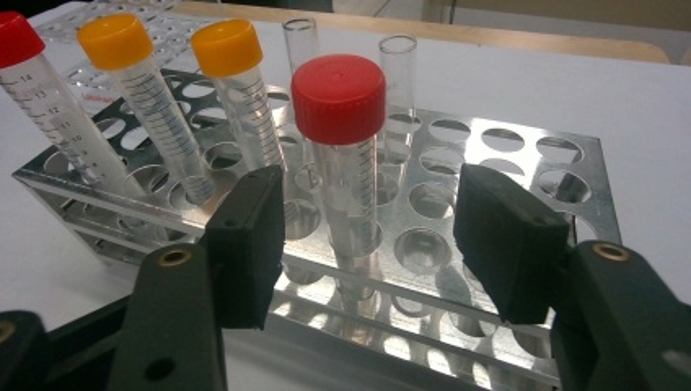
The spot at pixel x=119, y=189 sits 149 millimetres from the camera.
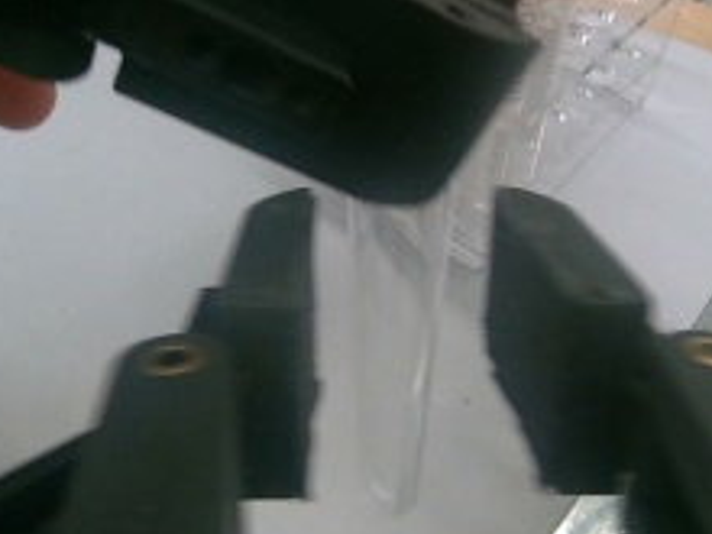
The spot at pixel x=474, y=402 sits 241 millimetres from the camera.
